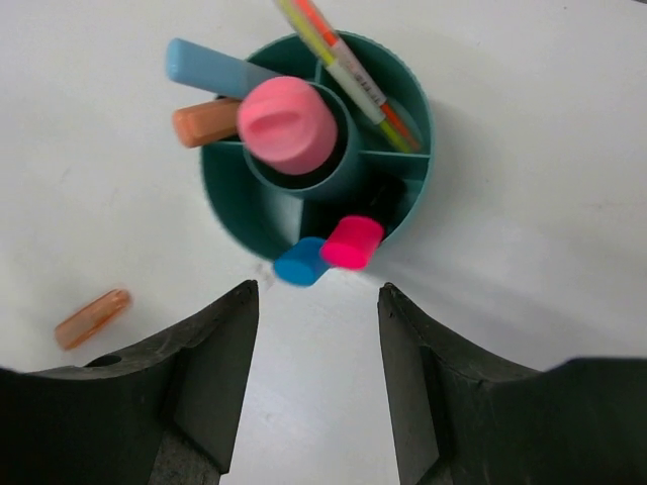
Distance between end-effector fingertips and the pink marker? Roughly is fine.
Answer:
3 inches
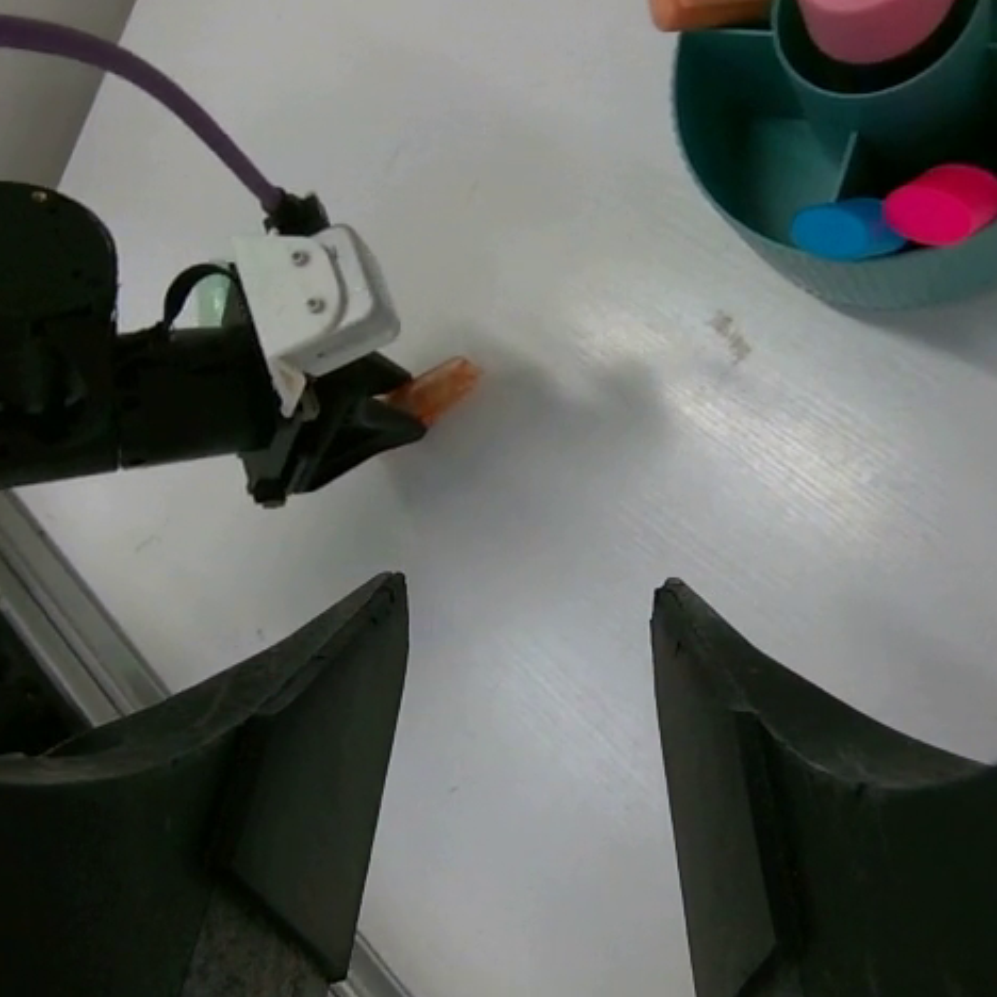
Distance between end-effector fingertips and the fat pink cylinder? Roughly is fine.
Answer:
7 inches
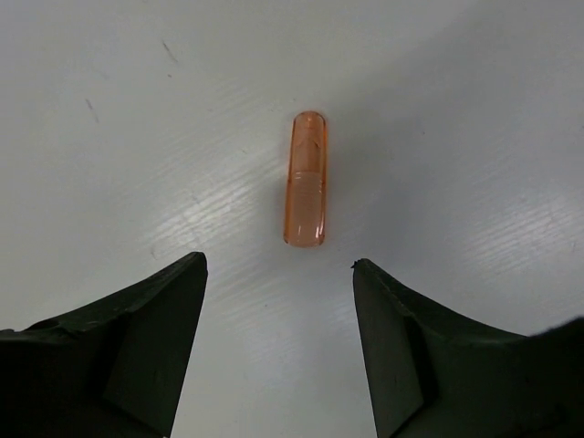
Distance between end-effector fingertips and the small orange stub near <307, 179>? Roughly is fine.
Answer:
3 inches
